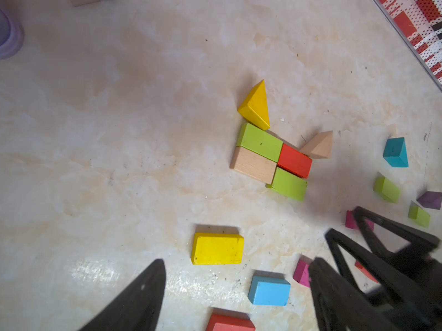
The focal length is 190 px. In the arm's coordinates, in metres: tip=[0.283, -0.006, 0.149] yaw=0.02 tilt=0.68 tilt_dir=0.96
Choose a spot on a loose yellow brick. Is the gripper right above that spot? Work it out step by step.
Loose yellow brick: pixel (217, 248)
Spot straight below the gripper: (187, 216)
Error right in the image ≈ 0.032 m
Error up in the image ≈ -0.034 m
Image right, in the arm's axes = (cos(yaw), sin(yaw)) = (cos(0.02), sin(0.02)) = (1.000, 0.020)
Image up, in the arm's axes = (-sin(yaw), cos(yaw)) = (-0.020, 1.000)
Move = error right × image right + error up × image up = 0.032 × (1.000, 0.020) + (-0.034) × (-0.020, 1.000) = (0.033, -0.033) m
New position = tip + move = (0.283, -0.006) + (0.033, -0.033) = (0.316, -0.039) m
Length of the move = √(0.033² + (-0.033)²) = 0.047 m
Lined up (within 0.02 m)? 0.047 ≥ 0.02, so no
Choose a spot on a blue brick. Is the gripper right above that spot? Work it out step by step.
Blue brick: pixel (269, 290)
Spot straight below the gripper: (187, 216)
Error right in the image ≈ 0.107 m
Error up in the image ≈ -0.098 m
Image right, in the arm's axes = (cos(yaw), sin(yaw)) = (cos(0.02), sin(0.02)) = (1.000, 0.020)
Image up, in the arm's axes = (-sin(yaw), cos(yaw)) = (-0.020, 1.000)
Move = error right × image right + error up × image up = 0.107 × (1.000, 0.020) + (-0.098) × (-0.020, 1.000) = (0.109, -0.096) m
New position = tip + move = (0.283, -0.006) + (0.109, -0.096) = (0.392, -0.102) m
Length of the move = √(0.109² + (-0.096)²) = 0.145 m
Lined up (within 0.02 m)? 0.145 ≥ 0.02, so no
